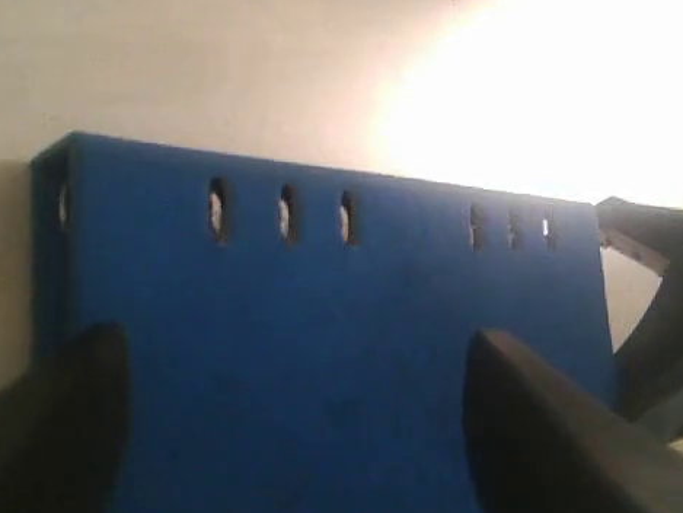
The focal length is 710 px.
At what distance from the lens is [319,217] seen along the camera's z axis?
155 mm

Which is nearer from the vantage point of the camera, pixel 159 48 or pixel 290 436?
pixel 290 436

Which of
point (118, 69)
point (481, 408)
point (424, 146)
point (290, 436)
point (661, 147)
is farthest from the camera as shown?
point (661, 147)

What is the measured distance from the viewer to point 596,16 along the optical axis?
0.546m

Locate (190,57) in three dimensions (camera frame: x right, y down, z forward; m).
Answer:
(-0.041, -0.054, 0.193)

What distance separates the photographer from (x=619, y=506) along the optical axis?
0.243 ft

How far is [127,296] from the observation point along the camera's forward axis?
12.4 cm

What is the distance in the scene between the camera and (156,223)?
129 mm

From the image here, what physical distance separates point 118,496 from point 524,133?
1.042 ft

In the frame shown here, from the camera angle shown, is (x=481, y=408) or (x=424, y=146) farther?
(x=424, y=146)

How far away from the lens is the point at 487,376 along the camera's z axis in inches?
4.49

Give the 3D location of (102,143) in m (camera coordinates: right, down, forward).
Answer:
(-0.042, -0.020, 0.125)

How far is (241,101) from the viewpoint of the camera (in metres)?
0.207

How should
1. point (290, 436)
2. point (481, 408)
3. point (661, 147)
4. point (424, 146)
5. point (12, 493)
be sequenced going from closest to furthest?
point (12, 493)
point (481, 408)
point (290, 436)
point (424, 146)
point (661, 147)

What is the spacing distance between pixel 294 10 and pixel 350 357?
0.432 feet

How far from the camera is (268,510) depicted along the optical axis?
0.453 feet

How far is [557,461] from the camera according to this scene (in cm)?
9.0

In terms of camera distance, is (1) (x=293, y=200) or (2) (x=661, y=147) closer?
(1) (x=293, y=200)

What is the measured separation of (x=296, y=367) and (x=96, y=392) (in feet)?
0.171

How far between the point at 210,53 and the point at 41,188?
7.2 centimetres

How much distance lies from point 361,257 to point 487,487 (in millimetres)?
62

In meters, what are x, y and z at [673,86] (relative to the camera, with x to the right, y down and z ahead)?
(0.347, -0.178, 0.762)
